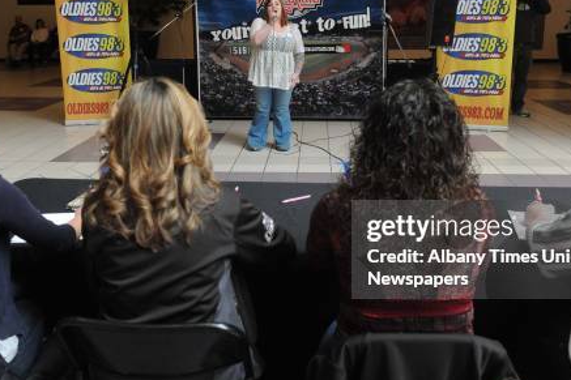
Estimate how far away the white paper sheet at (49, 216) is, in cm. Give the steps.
Endpoints: (10, 242), (75, 213)
Real size ≈ 23.1 cm
Size in pixels = √((75 − 10)² + (242 − 213)²) = 71 px
Focal length ≈ 610 px
Depth = focal length × real size / size in pixels = 610 × 23.1 / 71 = 198.5 cm
